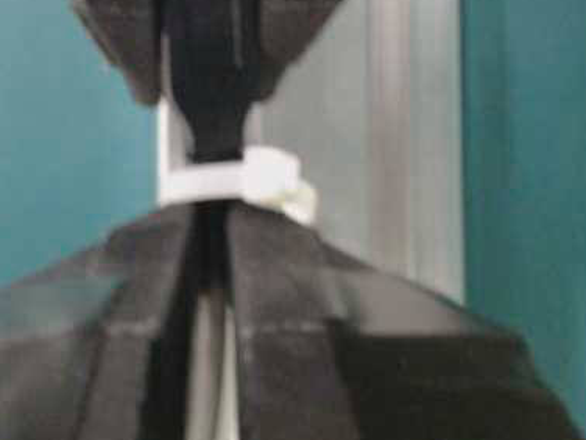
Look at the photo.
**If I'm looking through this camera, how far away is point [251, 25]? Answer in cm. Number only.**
15.0

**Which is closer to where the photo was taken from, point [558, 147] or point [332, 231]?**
point [332, 231]

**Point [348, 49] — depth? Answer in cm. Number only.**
19.9

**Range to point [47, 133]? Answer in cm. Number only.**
21.5

